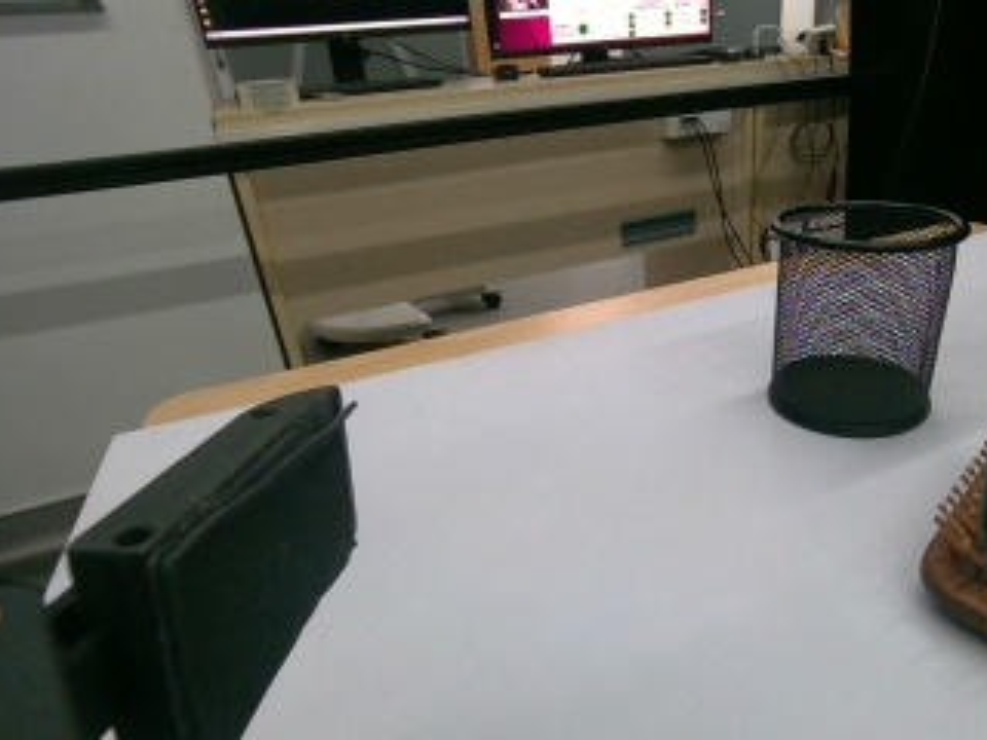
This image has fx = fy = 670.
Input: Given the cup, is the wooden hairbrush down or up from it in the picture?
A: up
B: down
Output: B: down
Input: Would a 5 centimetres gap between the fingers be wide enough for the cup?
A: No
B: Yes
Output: A: No
